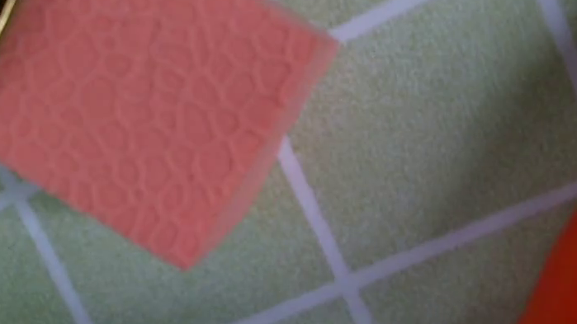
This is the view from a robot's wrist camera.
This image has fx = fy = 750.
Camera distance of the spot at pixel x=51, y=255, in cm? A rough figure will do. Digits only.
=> 14
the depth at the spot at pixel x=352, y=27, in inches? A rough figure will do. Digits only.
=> 5
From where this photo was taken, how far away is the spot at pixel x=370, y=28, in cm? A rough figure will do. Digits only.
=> 13
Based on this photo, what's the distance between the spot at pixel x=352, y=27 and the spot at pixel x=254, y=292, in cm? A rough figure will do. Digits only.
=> 5
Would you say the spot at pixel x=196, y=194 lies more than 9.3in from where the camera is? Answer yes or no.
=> No.
